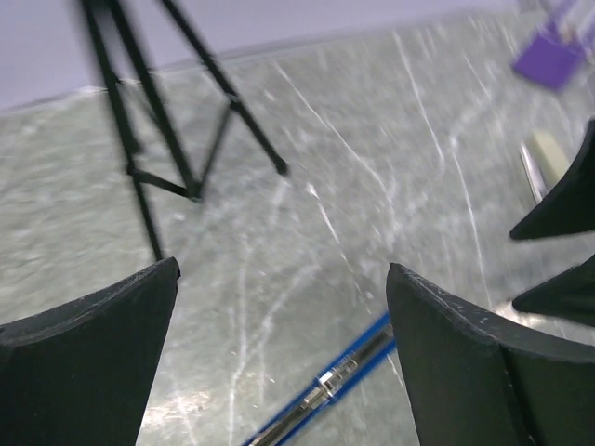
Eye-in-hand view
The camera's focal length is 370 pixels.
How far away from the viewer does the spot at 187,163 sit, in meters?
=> Estimated at 0.419 meters.
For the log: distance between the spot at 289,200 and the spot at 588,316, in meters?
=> ~0.332 meters
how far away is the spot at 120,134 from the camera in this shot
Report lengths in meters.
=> 0.293 meters from the camera.
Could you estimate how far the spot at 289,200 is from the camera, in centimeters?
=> 48.8 centimeters or so.
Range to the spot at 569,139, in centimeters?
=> Somewhere near 54.8 centimeters.
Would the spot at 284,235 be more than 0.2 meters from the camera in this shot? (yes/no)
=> Yes.
